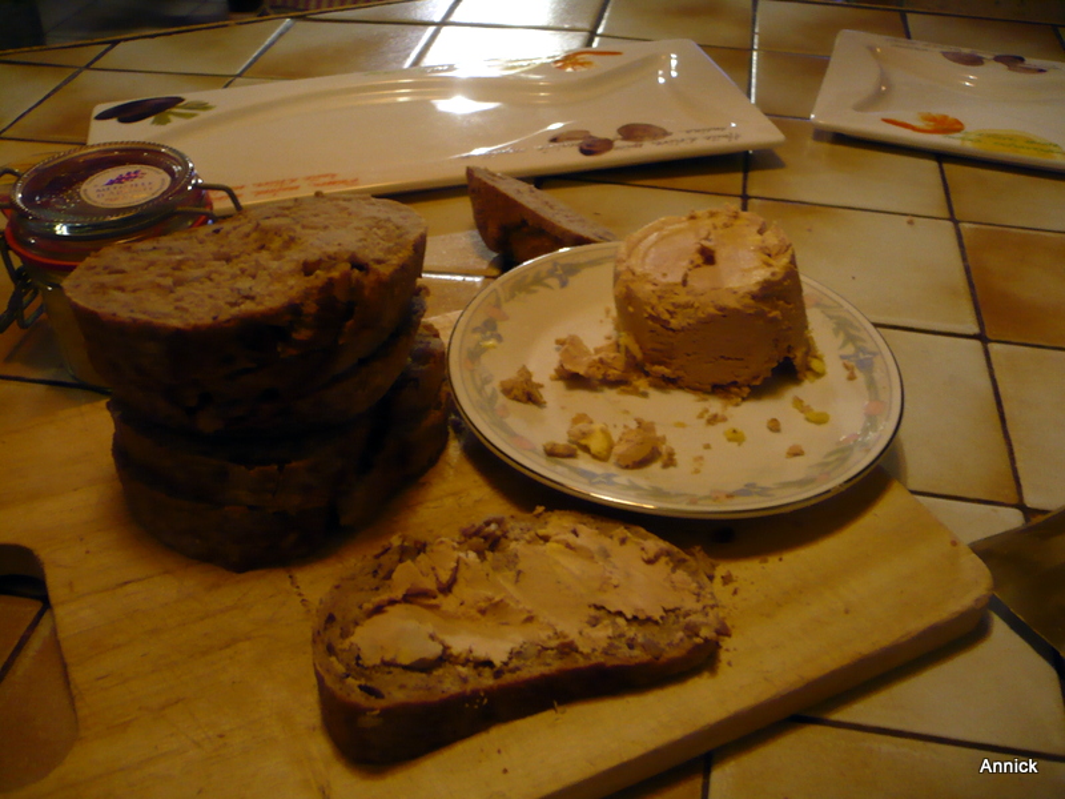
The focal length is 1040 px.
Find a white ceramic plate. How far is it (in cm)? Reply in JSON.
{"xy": [451, 120], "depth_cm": 58.1}
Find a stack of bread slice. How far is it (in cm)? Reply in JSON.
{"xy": [266, 374], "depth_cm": 30.0}
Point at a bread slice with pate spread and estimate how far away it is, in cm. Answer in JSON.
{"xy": [505, 630], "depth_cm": 30.1}
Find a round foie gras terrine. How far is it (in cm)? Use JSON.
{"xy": [711, 300], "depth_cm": 37.2}
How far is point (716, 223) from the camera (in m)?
0.399
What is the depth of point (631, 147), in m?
0.558
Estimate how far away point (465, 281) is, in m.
0.480
